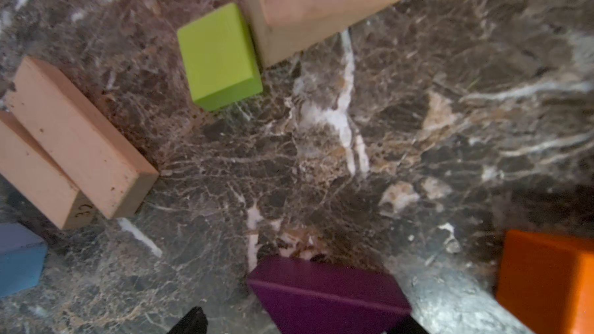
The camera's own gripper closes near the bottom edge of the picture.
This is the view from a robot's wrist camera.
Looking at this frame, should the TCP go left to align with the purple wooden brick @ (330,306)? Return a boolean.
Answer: False
